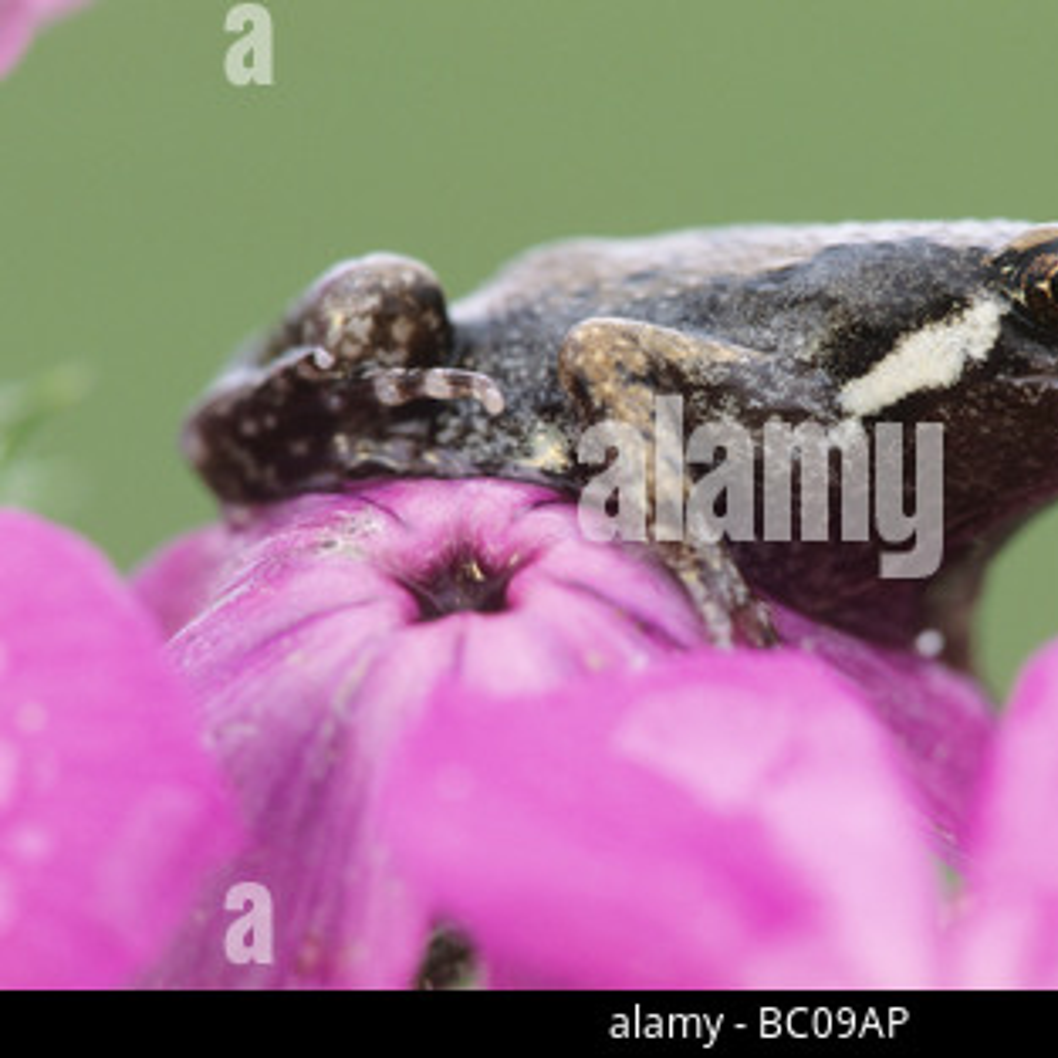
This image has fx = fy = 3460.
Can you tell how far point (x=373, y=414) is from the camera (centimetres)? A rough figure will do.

Close to 8 cm.

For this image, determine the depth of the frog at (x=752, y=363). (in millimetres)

The frog at (x=752, y=363) sits about 78 mm away.

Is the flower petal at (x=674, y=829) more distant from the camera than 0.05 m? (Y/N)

Y

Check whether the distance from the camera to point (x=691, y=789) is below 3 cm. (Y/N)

N

